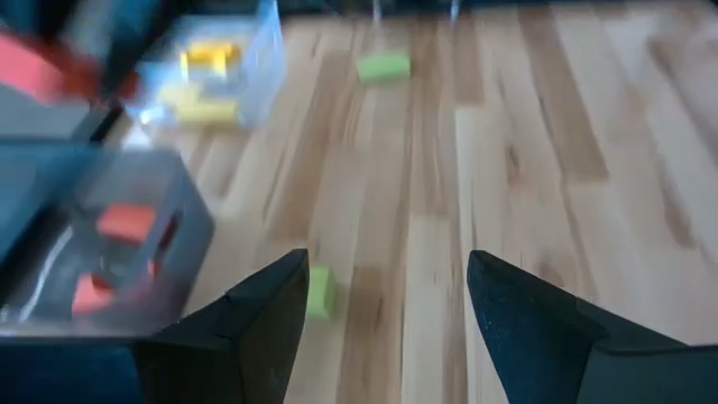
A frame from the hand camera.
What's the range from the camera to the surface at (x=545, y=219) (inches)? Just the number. 11.9
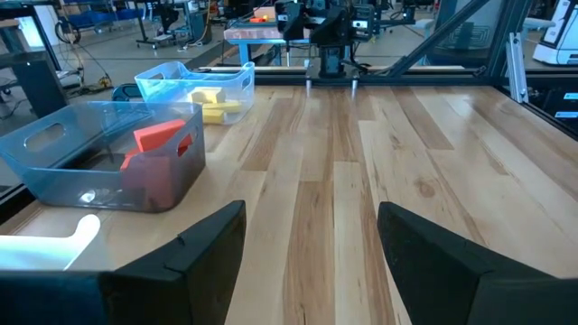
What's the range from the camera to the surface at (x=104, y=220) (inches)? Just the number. 12.4
